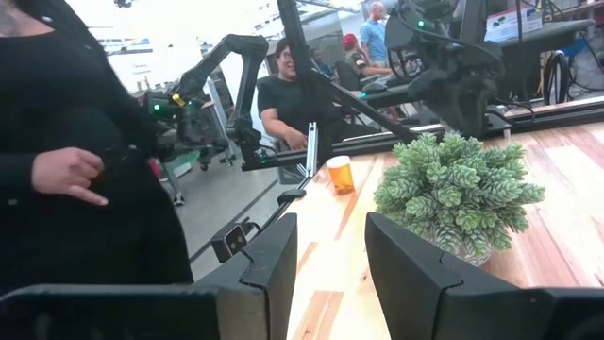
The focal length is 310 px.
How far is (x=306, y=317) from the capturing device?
0.334 meters

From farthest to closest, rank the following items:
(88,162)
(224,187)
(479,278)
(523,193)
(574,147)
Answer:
(224,187), (574,147), (88,162), (523,193), (479,278)

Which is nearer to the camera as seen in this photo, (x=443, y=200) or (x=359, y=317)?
(x=443, y=200)

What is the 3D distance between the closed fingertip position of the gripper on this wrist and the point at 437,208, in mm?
208

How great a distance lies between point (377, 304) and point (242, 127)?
0.677 meters

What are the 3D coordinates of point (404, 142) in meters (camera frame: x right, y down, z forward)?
(0.248, -0.072, 0.748)

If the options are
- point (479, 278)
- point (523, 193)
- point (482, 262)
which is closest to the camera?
point (479, 278)

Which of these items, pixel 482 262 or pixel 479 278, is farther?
pixel 482 262

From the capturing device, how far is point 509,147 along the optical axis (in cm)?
30.0

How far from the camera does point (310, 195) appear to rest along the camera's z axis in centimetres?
63.9

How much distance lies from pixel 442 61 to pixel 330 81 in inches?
11.92

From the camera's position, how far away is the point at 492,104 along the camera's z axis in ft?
2.242

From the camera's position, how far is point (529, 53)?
42.11 inches

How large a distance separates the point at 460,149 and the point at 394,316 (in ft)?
0.909

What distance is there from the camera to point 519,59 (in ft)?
3.582

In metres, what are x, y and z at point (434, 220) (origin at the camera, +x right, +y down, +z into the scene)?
(0.122, 0.045, 0.283)

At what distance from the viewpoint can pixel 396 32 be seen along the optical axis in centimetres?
50.1

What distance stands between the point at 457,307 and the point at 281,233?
0.154 ft

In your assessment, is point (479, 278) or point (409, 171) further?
point (409, 171)

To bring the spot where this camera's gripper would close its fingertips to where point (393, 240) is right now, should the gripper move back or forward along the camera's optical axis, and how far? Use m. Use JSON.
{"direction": "back", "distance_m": 0.028}

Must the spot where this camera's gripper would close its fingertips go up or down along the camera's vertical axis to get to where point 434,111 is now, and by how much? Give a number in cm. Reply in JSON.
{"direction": "up", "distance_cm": 11.8}

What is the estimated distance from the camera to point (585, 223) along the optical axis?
34.8cm

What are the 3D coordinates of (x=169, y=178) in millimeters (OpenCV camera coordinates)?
(-1580, 76, 3624)

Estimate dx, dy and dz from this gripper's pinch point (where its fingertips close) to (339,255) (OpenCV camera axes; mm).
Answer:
(40, 97, 314)

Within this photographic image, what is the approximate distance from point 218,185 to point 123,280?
3376 mm

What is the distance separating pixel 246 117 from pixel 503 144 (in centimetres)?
63.5

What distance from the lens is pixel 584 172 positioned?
443 mm
